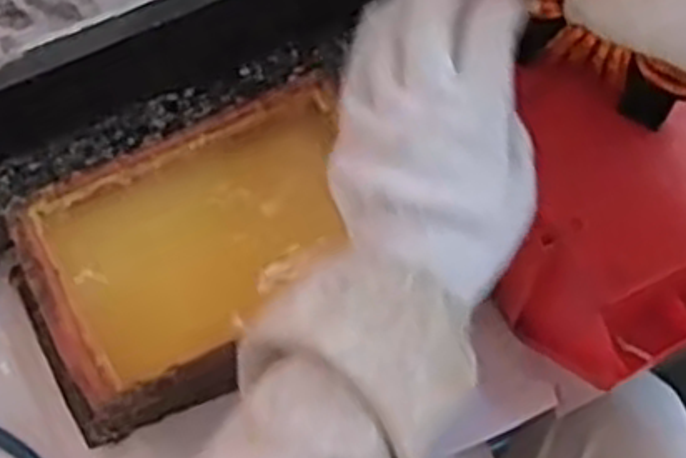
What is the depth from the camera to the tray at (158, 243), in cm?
62.0
